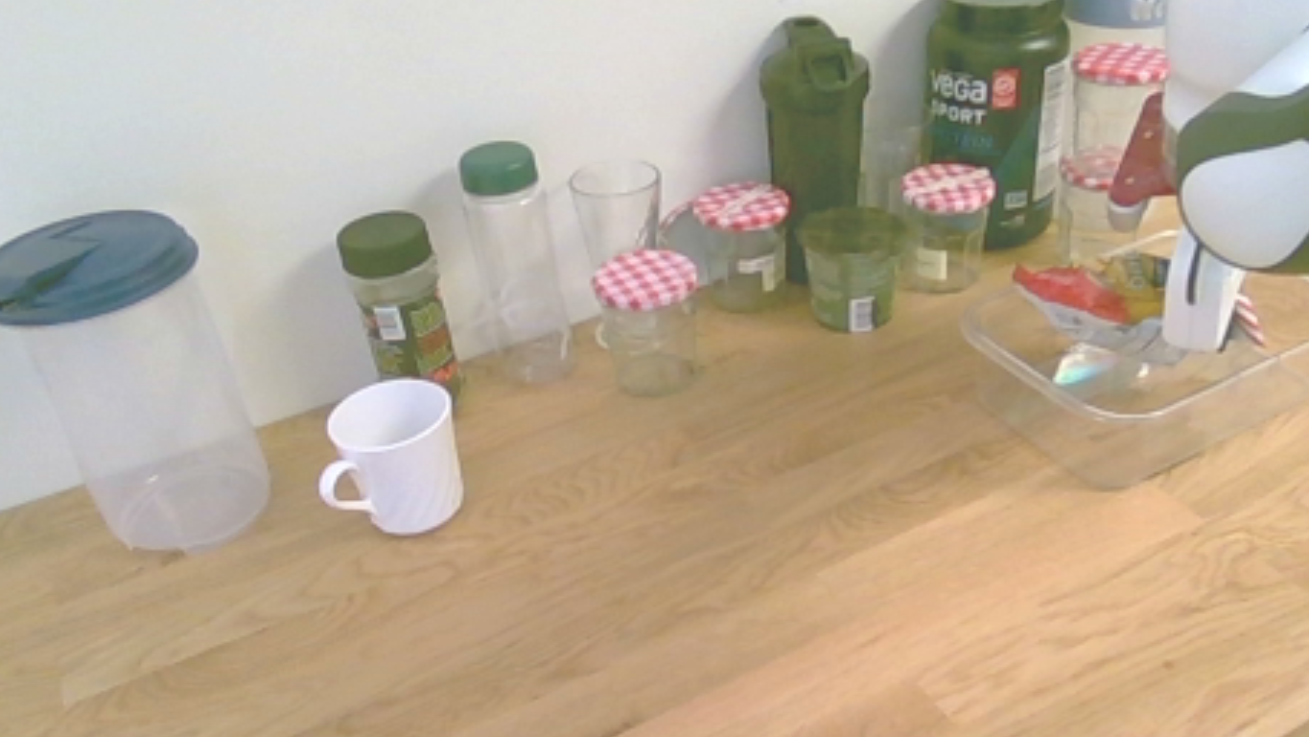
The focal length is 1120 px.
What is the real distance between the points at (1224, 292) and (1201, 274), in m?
0.020
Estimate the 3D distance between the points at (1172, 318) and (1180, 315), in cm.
0.6
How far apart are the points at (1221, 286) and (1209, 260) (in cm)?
1.7
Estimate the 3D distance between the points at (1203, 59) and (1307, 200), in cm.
13.9
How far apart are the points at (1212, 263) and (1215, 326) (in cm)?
4.4
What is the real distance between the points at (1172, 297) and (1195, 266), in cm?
3.7
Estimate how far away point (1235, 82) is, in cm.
61.3
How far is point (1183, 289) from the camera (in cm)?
68.4
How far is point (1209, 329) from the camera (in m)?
0.696
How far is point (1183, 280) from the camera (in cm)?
68.1
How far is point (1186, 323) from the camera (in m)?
0.701
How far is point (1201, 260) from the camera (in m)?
0.662
